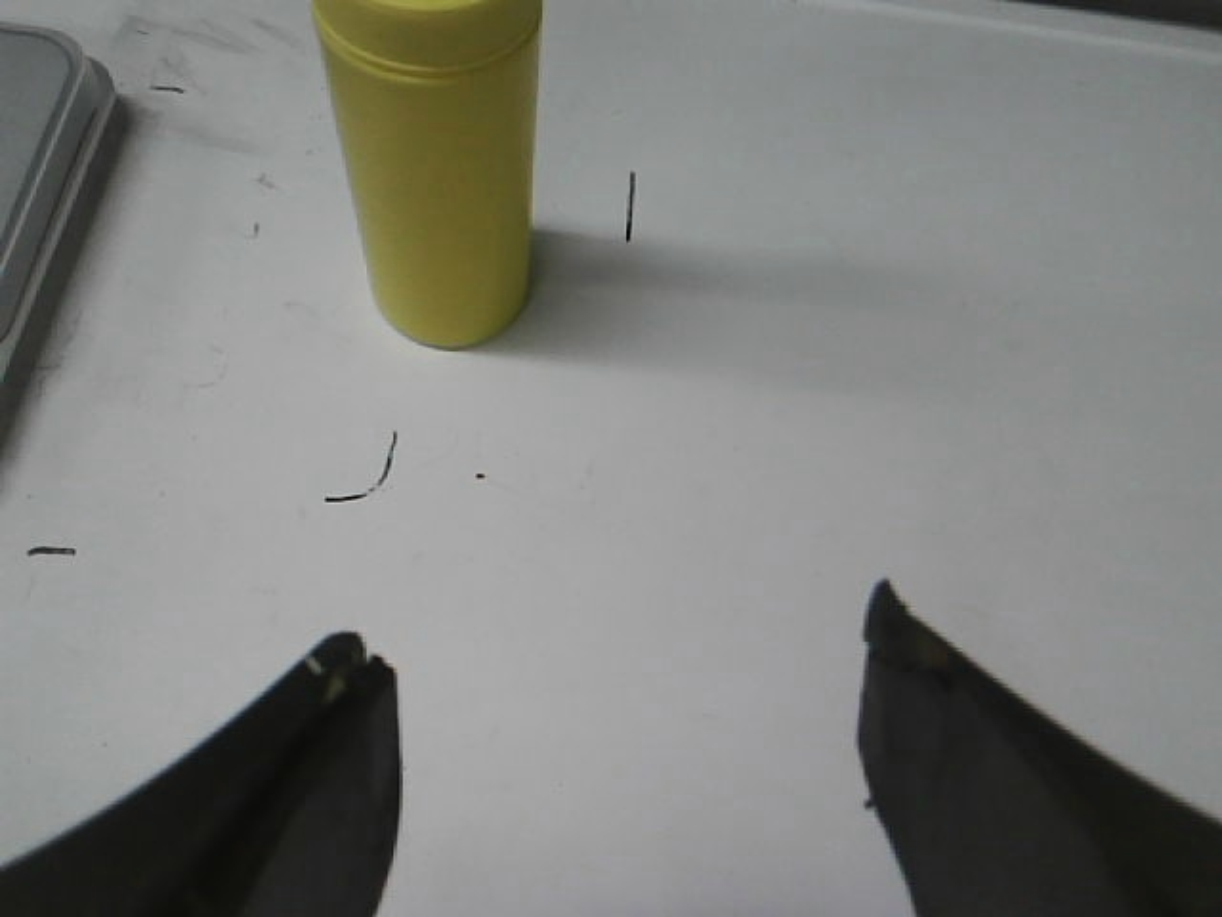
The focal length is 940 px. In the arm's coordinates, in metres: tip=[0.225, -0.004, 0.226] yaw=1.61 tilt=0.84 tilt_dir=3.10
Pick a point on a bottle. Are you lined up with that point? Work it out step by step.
Bottle: pixel (434, 77)
Where the gripper would land if lowered straight down: (571, 842)
Error right in the image ≈ -0.043 m
Error up in the image ≈ 0.177 m
Image right, in the arm's axes = (cos(yaw), sin(yaw)) = (cos(1.61), sin(1.61)) = (-0.039, 0.999)
Image up, in the arm's axes = (-sin(yaw), cos(yaw)) = (-0.999, -0.039)
Move = error right × image right + error up × image up = -0.043 × (-0.039, 0.999) + 0.177 × (-0.999, -0.039) = (-0.175, -0.050) m
Goal = tip + move = (0.225, -0.004) + (-0.175, -0.050) = (0.050, -0.054) m
Distance to move = √((-0.175)² + (-0.050)²) = 0.182 m
Lined up (within 0.02 m)? 0.182 ≥ 0.02, so no
